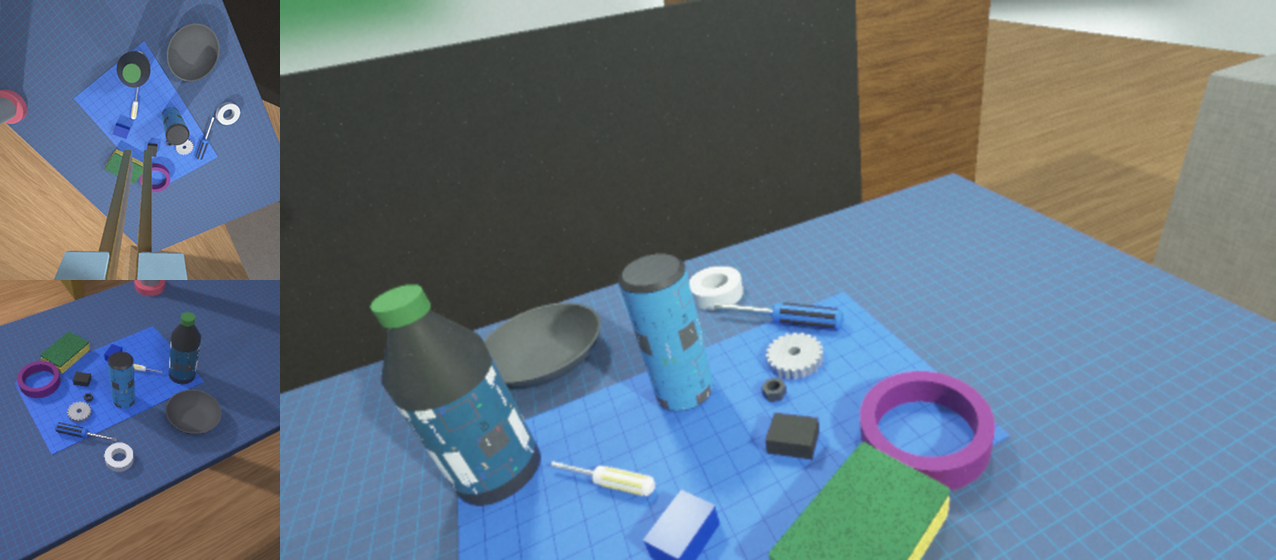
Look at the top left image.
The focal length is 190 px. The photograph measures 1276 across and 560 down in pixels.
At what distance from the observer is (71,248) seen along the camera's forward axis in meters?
2.098

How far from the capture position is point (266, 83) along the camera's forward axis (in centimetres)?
104.0

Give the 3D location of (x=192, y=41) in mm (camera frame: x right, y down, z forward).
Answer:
(125, -235, 438)

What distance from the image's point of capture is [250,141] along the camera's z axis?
553 mm

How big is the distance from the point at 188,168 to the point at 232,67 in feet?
1.044

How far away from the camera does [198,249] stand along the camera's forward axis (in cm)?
205.7

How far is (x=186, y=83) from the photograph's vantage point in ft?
1.589

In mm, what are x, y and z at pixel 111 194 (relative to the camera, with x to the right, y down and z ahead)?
(-99, 193, 661)

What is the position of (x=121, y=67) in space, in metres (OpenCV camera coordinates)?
(-0.034, -0.132, 0.341)

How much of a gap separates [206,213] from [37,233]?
199.7cm

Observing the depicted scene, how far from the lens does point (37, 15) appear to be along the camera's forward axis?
43.2 cm

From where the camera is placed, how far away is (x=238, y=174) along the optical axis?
0.607 m

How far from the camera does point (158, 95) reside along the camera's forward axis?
499mm

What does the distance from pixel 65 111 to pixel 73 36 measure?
0.193 meters

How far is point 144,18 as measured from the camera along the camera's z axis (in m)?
0.425
